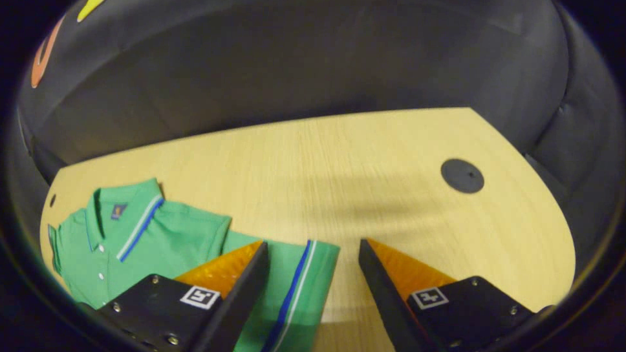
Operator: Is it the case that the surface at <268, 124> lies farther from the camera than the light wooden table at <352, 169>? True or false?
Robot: true
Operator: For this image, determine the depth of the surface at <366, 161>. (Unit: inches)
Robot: 7.8 inches
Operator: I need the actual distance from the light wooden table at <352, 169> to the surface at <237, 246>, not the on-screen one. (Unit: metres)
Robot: 0.128 metres
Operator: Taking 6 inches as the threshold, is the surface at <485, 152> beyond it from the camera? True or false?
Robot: true
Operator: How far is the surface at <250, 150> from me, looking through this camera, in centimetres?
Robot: 22.4 centimetres
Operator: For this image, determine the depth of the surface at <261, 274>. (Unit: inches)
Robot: 4.7 inches
